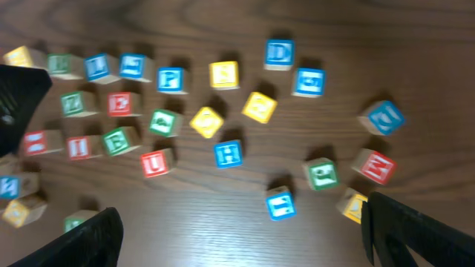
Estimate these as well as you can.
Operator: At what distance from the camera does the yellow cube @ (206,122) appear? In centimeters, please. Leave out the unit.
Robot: 30.0
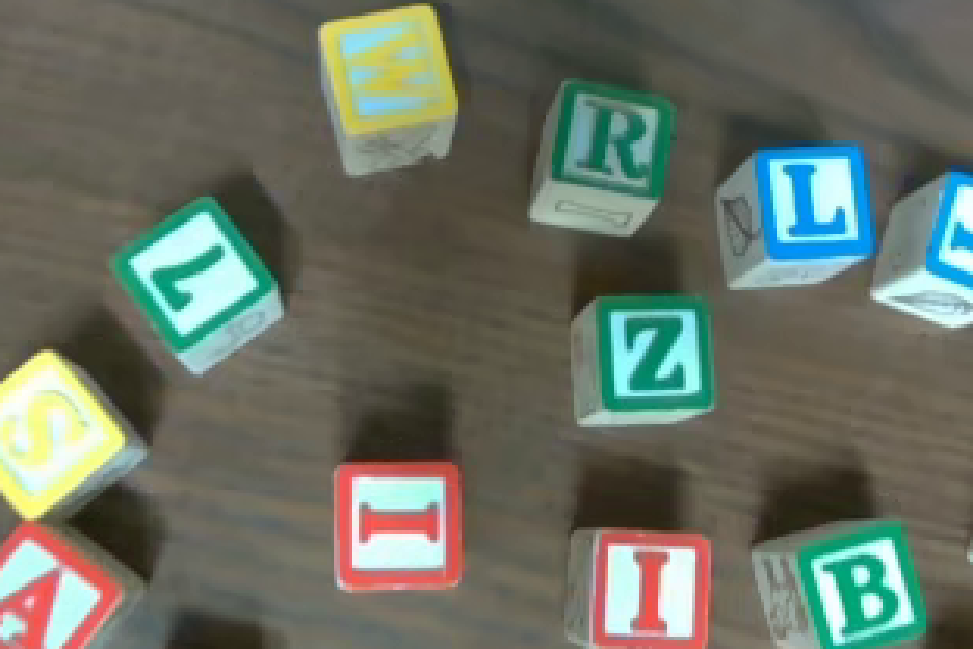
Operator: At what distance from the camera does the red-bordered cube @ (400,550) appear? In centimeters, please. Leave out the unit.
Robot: 24.5
